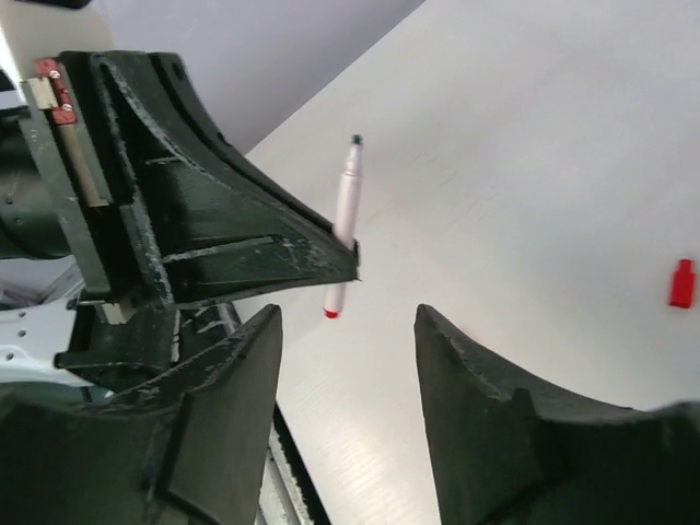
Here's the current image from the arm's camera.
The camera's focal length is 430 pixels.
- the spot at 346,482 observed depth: 347 millimeters
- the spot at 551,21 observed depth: 448 millimeters
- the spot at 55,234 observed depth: 169 millimeters
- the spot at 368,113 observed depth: 511 millimeters
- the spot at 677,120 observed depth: 350 millimeters
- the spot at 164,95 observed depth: 157 millimeters
